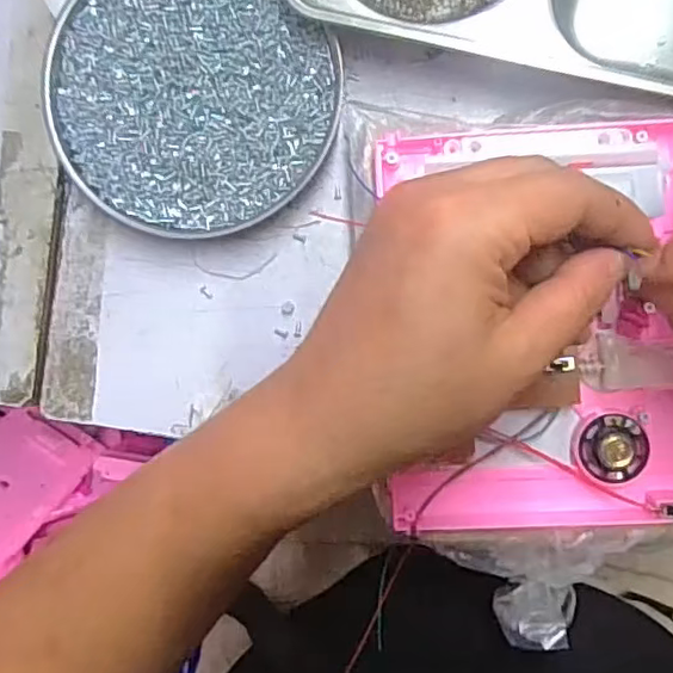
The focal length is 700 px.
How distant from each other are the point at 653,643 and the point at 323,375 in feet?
0.979

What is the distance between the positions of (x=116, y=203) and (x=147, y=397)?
0.311ft

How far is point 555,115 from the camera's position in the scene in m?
0.295

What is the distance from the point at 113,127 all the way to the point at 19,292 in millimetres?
95

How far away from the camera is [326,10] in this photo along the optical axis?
29.4 cm

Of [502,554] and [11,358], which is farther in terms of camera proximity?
[11,358]

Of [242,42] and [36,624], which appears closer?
[36,624]

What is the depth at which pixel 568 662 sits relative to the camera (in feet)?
1.316

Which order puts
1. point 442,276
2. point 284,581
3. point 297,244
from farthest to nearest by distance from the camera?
1. point 284,581
2. point 297,244
3. point 442,276

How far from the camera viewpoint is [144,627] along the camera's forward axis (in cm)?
26.5

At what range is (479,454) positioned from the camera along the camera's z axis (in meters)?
0.296

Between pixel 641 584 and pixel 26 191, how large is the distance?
0.383m

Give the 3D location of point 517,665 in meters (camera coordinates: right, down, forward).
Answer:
(0.105, 0.189, 0.407)

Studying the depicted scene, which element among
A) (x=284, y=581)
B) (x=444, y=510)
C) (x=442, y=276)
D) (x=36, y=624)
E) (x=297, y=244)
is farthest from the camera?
(x=284, y=581)

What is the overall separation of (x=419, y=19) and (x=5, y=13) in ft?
0.663

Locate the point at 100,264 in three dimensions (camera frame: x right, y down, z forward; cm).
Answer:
(-11.7, -3.6, 35.1)

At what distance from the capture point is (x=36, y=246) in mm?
347

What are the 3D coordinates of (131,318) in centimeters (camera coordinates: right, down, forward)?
(-10.0, -1.0, 35.0)

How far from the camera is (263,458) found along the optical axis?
0.221 metres

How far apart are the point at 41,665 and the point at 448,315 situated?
19.8 cm

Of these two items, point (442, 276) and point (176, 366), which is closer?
point (442, 276)

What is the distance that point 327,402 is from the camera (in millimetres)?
214

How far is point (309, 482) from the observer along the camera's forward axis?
0.212 metres
